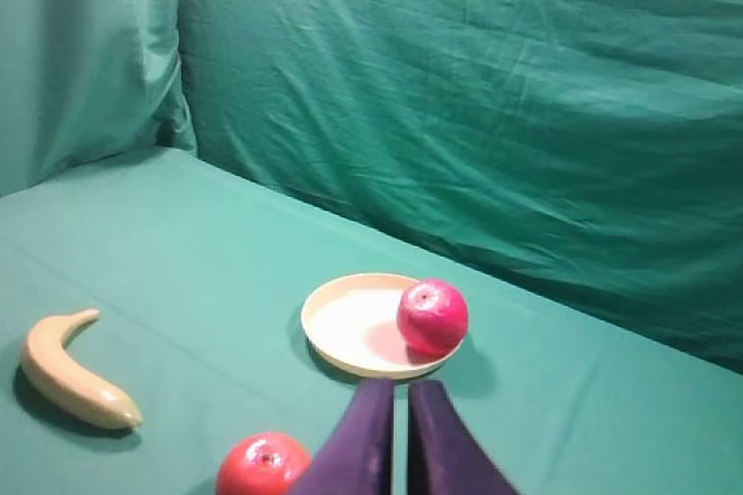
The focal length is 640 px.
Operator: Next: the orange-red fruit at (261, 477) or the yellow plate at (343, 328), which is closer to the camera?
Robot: The orange-red fruit sits closer.
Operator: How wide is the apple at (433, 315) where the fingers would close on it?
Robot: My estimate is 7.6 centimeters.
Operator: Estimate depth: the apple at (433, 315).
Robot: Depth: 66.1 centimeters.
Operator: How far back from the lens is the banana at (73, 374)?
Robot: 58.7 centimeters or so.
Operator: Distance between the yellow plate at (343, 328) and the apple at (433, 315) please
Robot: Roughly 12.1 centimeters.
